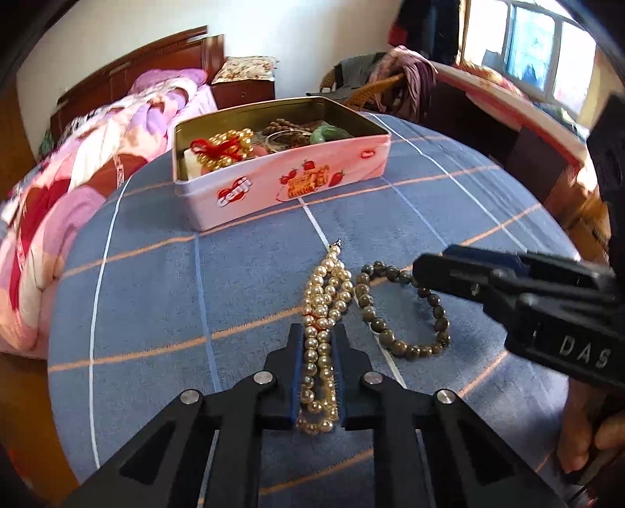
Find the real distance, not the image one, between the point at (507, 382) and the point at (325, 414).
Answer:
11.5 cm
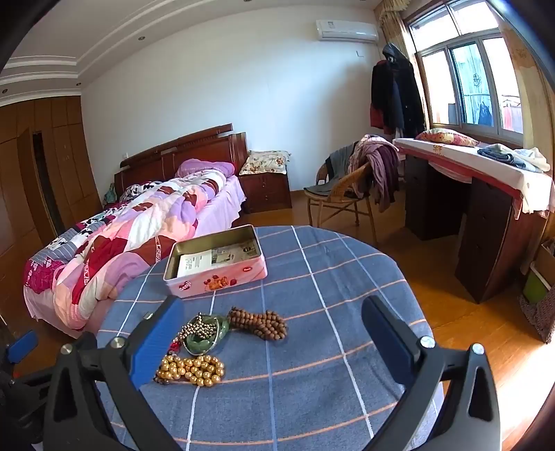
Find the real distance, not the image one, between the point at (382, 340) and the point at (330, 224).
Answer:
182.0 cm
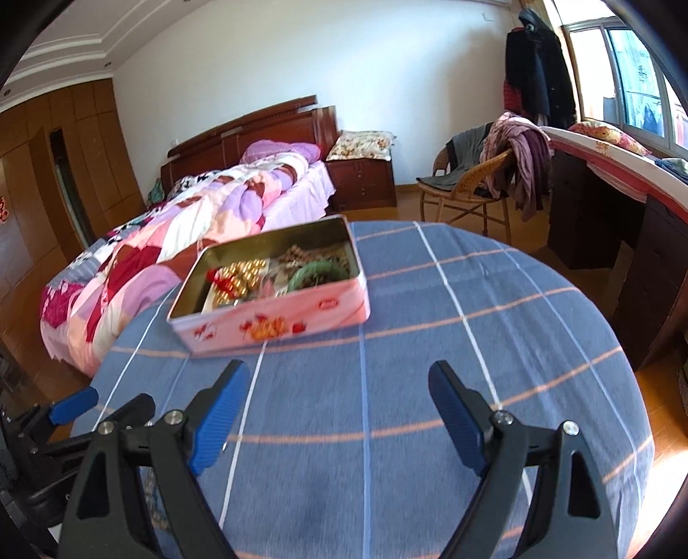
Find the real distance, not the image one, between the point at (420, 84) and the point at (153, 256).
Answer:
237.2 cm
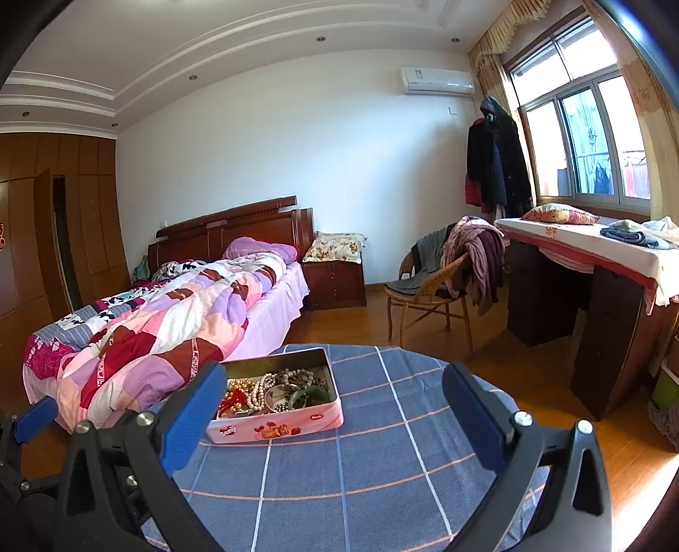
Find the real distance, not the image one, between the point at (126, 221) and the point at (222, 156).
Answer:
174.3 cm
